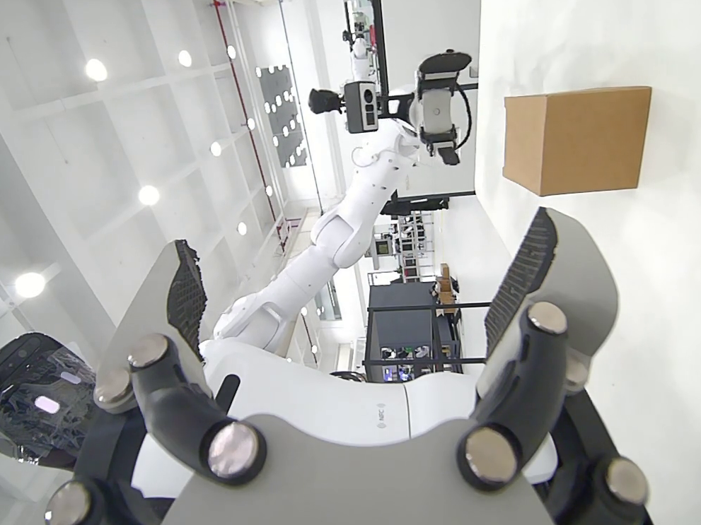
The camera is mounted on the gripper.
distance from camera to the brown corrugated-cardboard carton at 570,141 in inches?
10.4 in
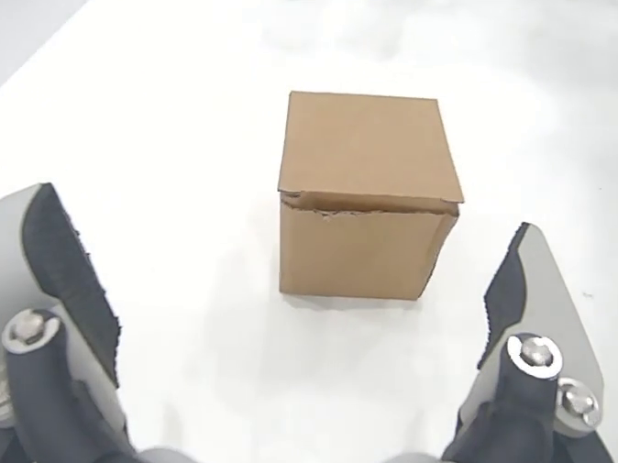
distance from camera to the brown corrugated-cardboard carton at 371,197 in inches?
7.6 in
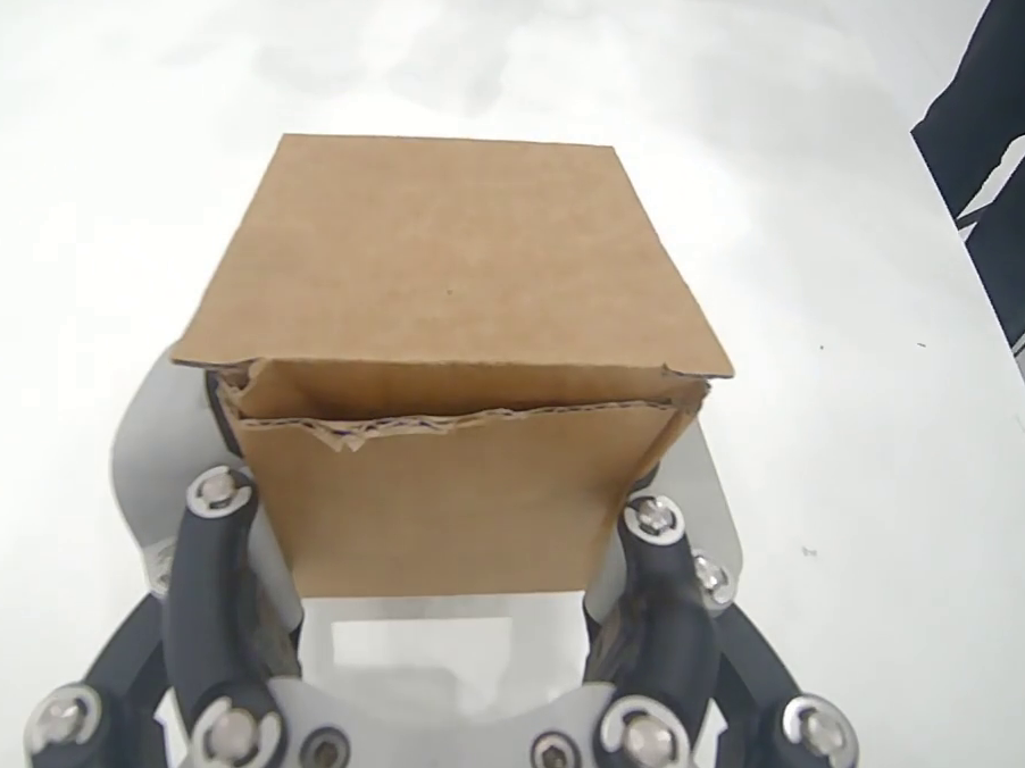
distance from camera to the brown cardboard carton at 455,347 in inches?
3.3 in
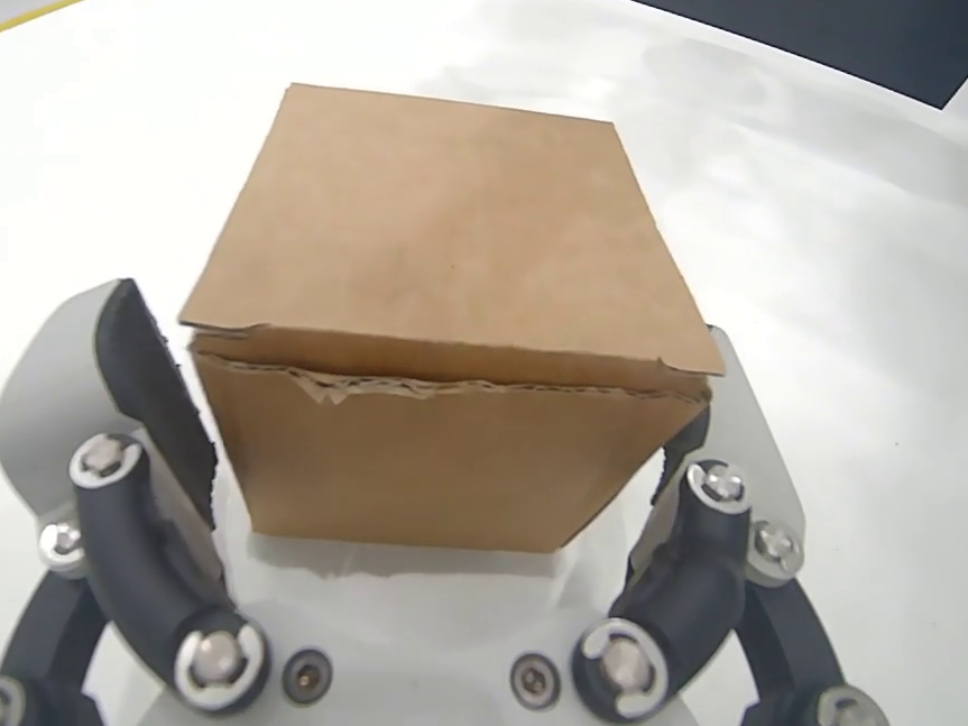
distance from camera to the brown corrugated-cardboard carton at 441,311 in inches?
3.5 in
